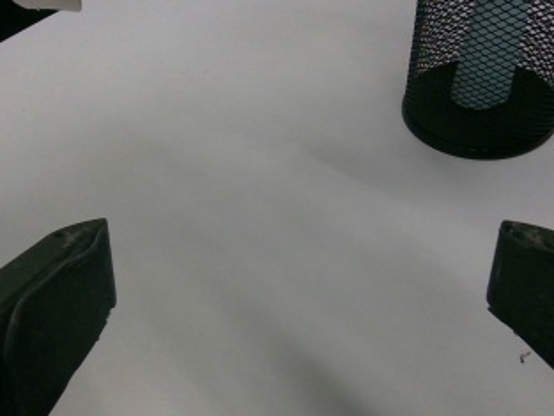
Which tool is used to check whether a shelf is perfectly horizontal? A spirit level
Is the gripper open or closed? The gripper is open.
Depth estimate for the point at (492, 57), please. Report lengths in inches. Around 7.3 inches
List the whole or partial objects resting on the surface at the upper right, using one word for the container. Holder
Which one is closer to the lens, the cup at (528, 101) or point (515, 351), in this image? Point (515, 351)
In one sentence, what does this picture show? A robot gripper's two dark fingers are over a pale, mostly bare surface, with a black mesh holder standing at the upper right.
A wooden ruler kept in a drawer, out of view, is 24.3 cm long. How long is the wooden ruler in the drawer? 24.3 cm
